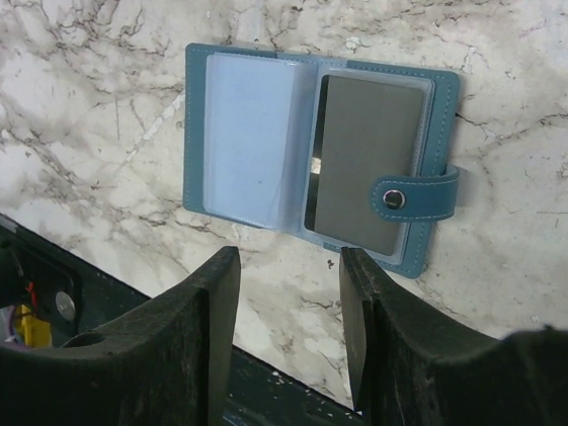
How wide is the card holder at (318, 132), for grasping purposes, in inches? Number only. 4.0
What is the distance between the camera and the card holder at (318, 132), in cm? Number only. 23.1
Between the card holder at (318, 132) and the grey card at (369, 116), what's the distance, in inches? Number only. 1.2
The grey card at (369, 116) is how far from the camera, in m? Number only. 0.216
